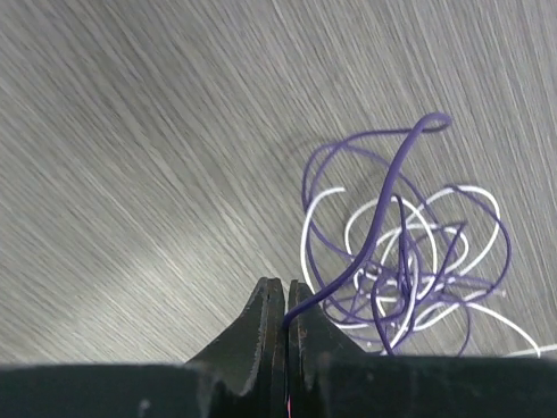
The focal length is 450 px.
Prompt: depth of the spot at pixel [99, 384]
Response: Approximately 33 millimetres.

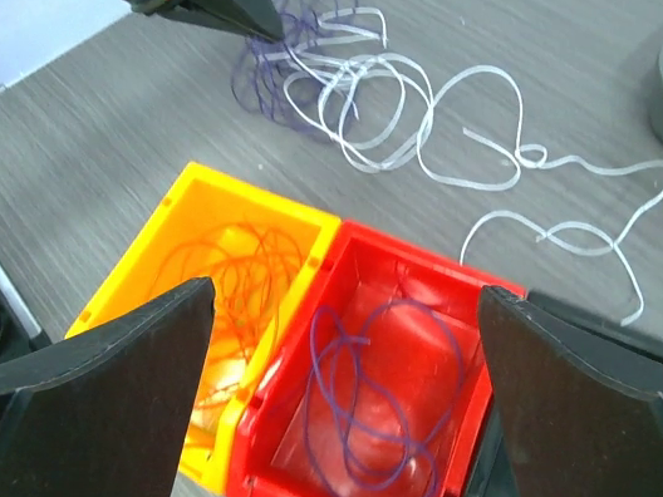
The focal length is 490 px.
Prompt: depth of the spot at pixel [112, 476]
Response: Approximately 91 millimetres.

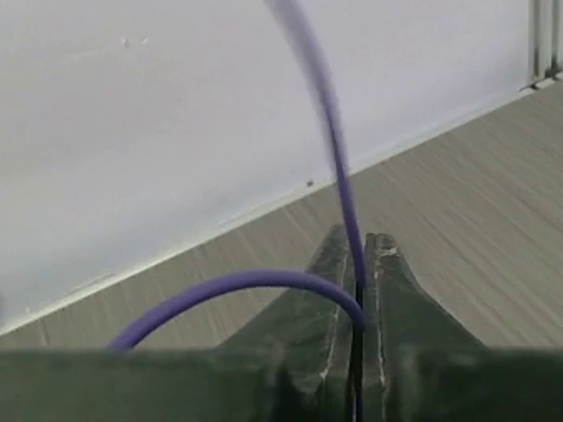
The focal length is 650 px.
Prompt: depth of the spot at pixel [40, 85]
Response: Approximately 546 millimetres.

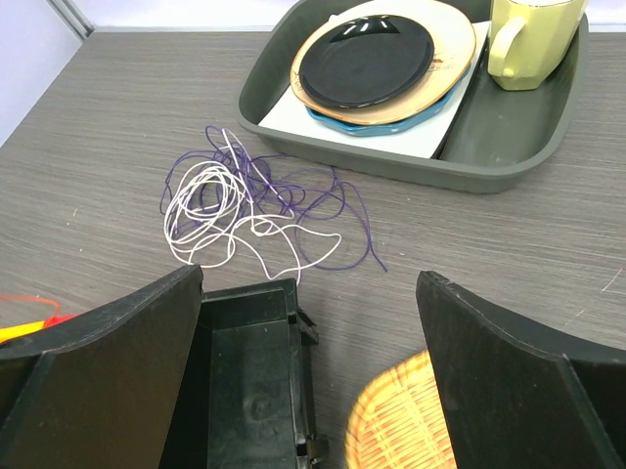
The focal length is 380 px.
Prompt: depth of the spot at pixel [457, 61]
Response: Approximately 388 millimetres.

